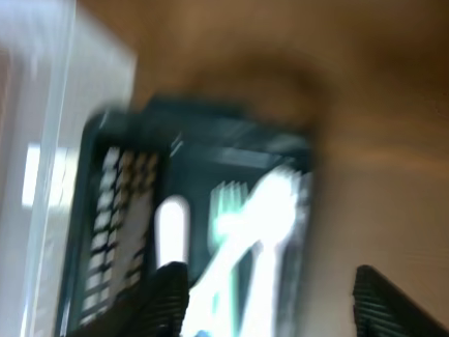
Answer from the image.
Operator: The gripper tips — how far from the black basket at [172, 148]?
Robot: 17.8 centimetres.
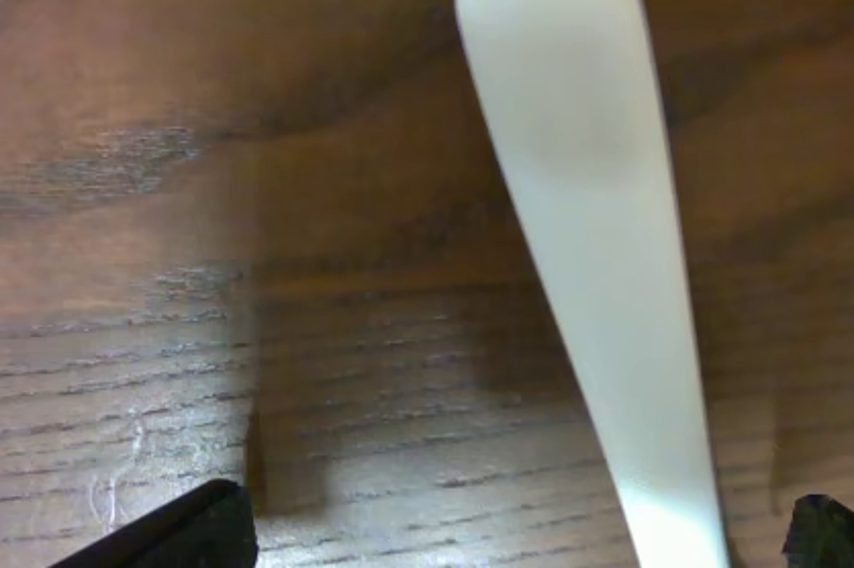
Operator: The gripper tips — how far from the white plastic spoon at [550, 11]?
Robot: 7.2 centimetres.
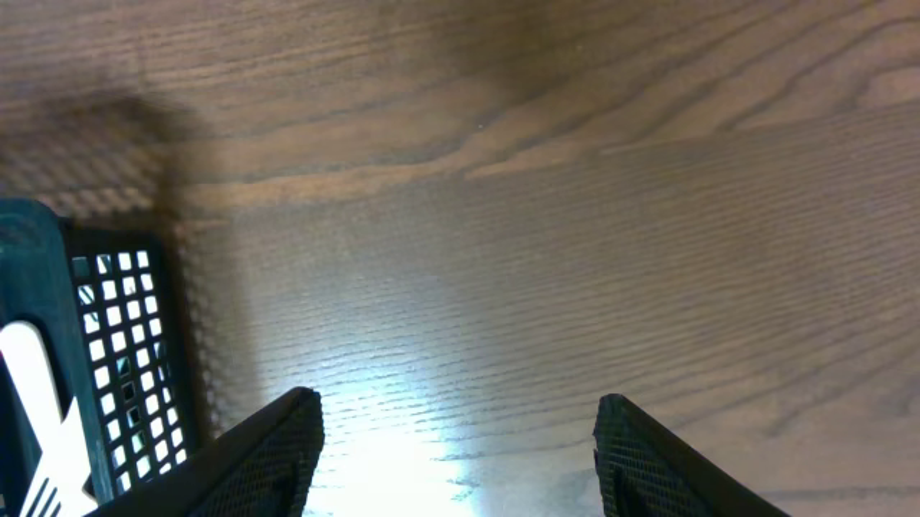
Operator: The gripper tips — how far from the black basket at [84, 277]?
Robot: 19.2 centimetres.
